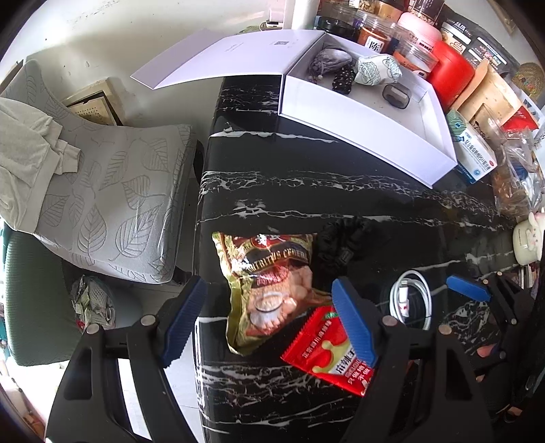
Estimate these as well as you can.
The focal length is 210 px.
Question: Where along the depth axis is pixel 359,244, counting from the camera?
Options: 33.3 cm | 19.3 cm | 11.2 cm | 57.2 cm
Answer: 19.3 cm

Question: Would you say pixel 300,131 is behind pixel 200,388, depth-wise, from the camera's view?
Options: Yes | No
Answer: Yes

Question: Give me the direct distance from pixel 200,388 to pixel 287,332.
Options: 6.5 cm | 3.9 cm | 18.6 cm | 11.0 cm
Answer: 11.0 cm

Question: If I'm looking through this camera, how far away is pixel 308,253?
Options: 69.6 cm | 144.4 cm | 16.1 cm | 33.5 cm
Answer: 16.1 cm

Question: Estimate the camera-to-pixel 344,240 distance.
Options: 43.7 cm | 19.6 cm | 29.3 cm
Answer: 19.6 cm

